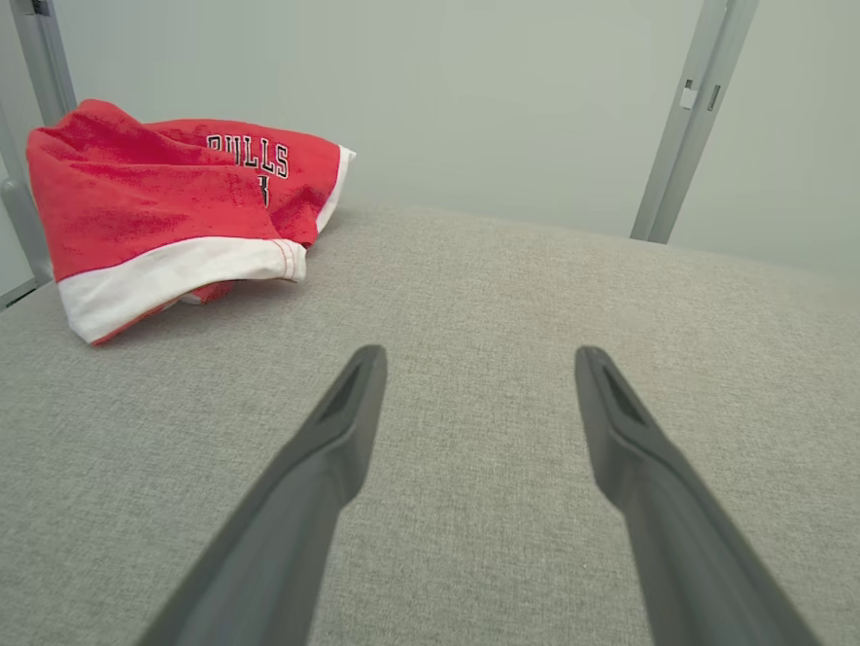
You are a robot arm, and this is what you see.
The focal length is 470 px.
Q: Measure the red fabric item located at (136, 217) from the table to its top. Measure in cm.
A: 8.2 centimetres.
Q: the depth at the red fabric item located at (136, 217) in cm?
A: 26.7 centimetres.
